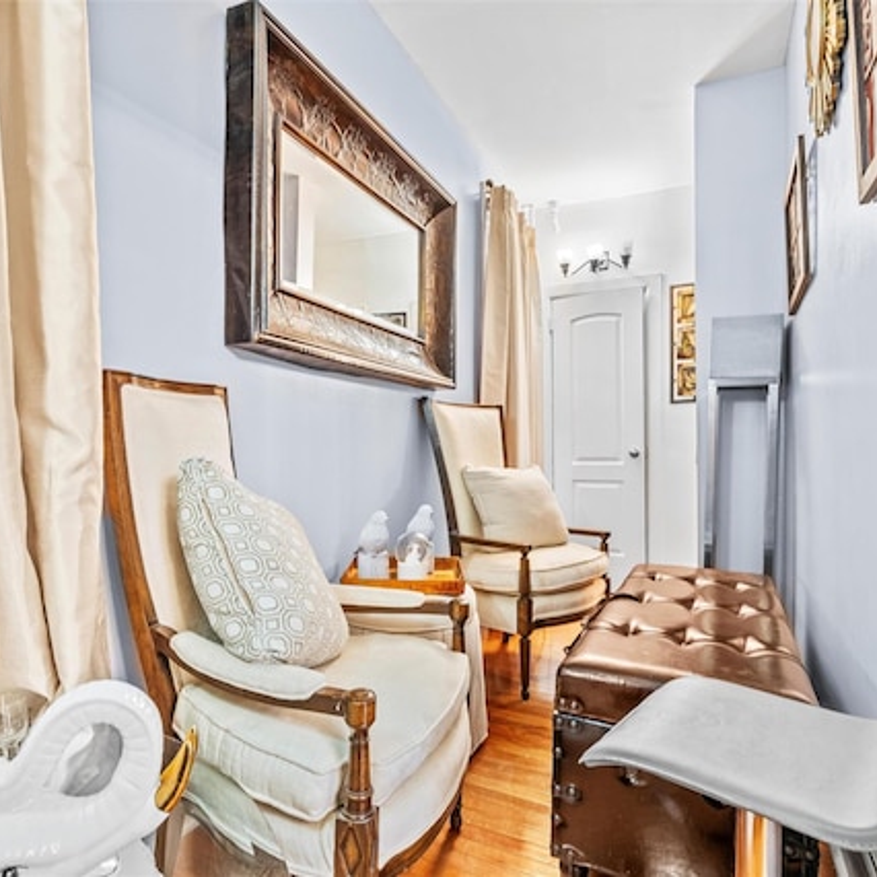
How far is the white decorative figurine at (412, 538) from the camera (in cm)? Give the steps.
Endpoints: (420, 505), (420, 580)
True span ≈ 26.5 cm
Span in the image = 580 − 505 = 75 px
Focal length ≈ 600 px
Distance from the camera = focal length × true span / span in the image = 600 × 26.5 / 75 = 212.0 cm
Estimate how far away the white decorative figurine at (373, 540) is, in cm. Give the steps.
Endpoints: (374, 511), (374, 580)
True span ≈ 23.5 cm
Span in the image = 580 − 511 = 69 px
Distance from the camera = focal length × true span / span in the image = 600 × 23.5 / 69 = 204.3 cm
